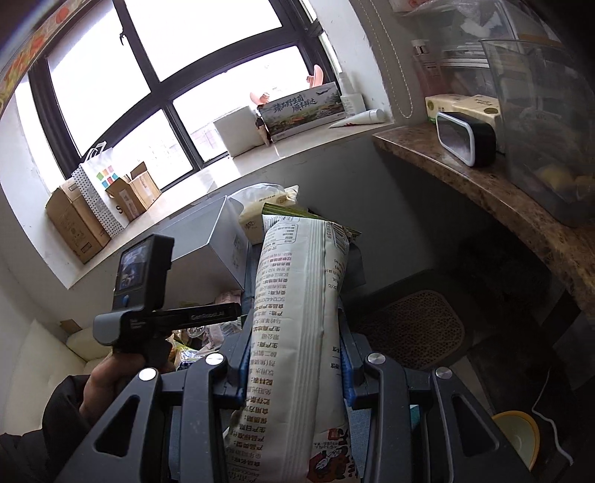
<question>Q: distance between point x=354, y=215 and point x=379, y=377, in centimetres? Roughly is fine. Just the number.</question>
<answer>63</answer>
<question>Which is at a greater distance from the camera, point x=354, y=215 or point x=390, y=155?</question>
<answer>point x=354, y=215</answer>
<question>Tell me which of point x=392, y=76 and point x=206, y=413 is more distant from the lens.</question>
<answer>point x=392, y=76</answer>
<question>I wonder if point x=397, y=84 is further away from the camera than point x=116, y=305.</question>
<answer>Yes</answer>
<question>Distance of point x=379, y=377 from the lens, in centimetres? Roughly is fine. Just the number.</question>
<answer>7</answer>
